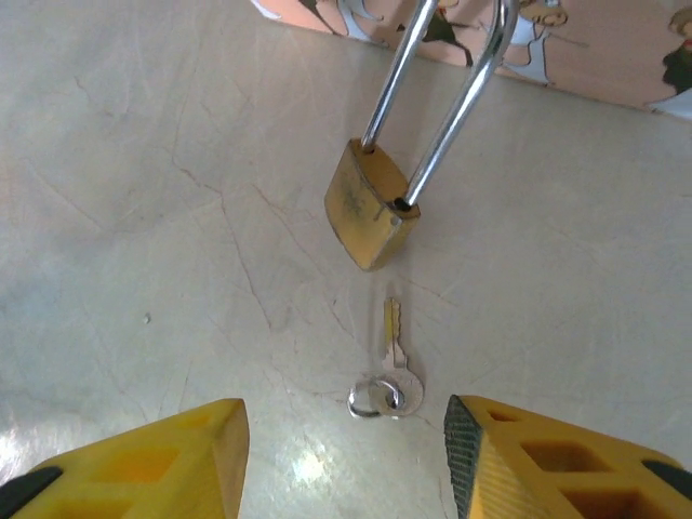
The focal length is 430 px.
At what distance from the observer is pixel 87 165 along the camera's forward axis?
214 millimetres

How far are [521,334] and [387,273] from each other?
42 millimetres

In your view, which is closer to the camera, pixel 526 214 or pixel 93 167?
pixel 526 214

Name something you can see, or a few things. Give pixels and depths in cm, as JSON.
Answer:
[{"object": "padlock", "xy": [370, 211], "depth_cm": 11.3}, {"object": "thin grey key", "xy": [395, 358], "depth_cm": 12.6}]

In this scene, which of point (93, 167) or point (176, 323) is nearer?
point (176, 323)

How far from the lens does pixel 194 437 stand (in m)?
0.072

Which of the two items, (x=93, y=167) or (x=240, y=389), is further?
(x=93, y=167)

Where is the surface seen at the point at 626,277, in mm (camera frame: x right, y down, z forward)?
(70, 4, 104)

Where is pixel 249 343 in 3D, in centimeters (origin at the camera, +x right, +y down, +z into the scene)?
(-3.3, 2.9, 15.1)

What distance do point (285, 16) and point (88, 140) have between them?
127 millimetres

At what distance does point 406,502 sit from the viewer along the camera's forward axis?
0.118 m

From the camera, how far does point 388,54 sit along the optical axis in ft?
0.477

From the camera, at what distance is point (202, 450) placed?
6.8 cm

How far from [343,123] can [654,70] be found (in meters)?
0.088

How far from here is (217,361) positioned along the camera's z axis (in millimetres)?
156

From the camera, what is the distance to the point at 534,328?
4.37 inches

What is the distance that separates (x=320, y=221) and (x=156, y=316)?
0.272 ft

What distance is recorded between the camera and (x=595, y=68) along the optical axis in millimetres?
102
